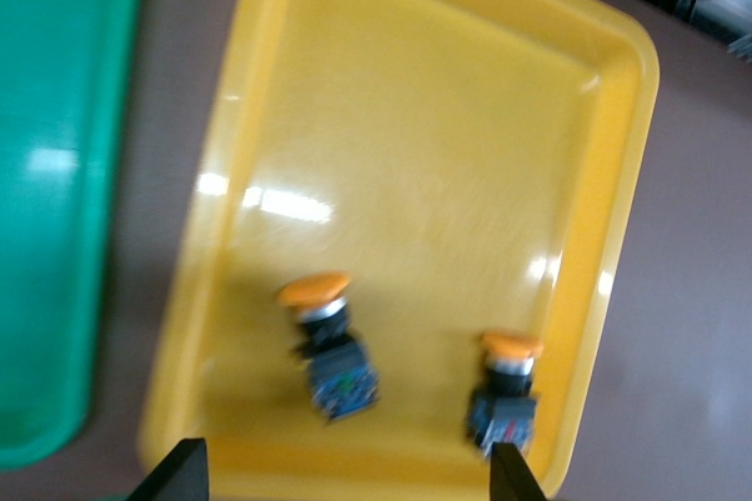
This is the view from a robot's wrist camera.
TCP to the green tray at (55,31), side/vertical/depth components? 6.0in left, 6.8in up and 3.8in forward.
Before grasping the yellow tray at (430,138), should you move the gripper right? Yep.
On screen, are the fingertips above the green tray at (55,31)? Nope.
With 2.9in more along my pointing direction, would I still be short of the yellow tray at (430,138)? Yep.
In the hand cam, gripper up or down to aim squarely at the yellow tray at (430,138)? Up.
